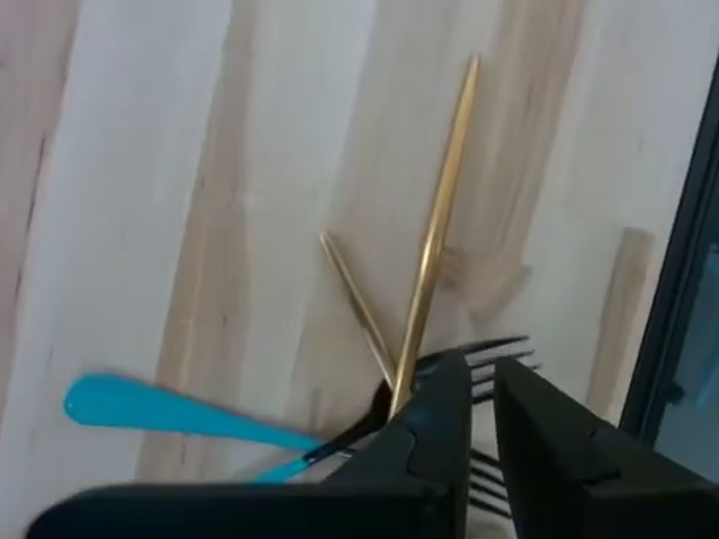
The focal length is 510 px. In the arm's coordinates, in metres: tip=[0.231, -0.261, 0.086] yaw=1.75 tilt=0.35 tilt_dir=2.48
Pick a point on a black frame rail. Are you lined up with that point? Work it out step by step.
Black frame rail: pixel (692, 221)
Where the gripper would land: (402, 313)
Gap right in the picture ≈ 0.124 m
Gap up in the picture ≈ 0.035 m
Picture right, in the arm's axes = (cos(yaw), sin(yaw)) = (cos(1.75), sin(1.75)) = (-0.178, 0.984)
Picture up, in the arm's axes = (-sin(yaw), cos(yaw)) = (-0.984, -0.178)
Move = gap right * picture right + gap up * picture up = 0.124 * (-0.178, 0.984) + 0.035 * (-0.984, -0.178) = (-0.057, 0.116) m
New position = tip + move = (0.231, -0.261) + (-0.057, 0.116) = (0.174, -0.145) m
Length of the move = sqrt((-0.057)^2 + 0.116^2) = 0.129 m
Lined up (within 0.02 m)? 0.129 >= 0.02, so no
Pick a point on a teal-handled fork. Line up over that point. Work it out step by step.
Teal-handled fork: pixel (163, 412)
Where the gripper would land: (402, 313)
Gap right in the picture ≈ -0.085 m
Gap up in the picture ≈ -0.032 m
Picture right, in the arm's axes = (cos(yaw), sin(yaw)) = (cos(1.75), sin(1.75)) = (-0.178, 0.984)
Picture up, in the arm's axes = (-sin(yaw), cos(yaw)) = (-0.984, -0.178)
Move = gap right * picture right + gap up * picture up = -0.085 * (-0.178, 0.984) + (-0.032) * (-0.984, -0.178) = (0.047, -0.078) m
New position = tip + move = (0.231, -0.261) + (0.047, -0.078) = (0.278, -0.339) m
Length of the move = sqrt(0.047^2 + (-0.078)^2) = 0.091 m
Already lined up (within 0.02 m)? 0.091 >= 0.02, so no
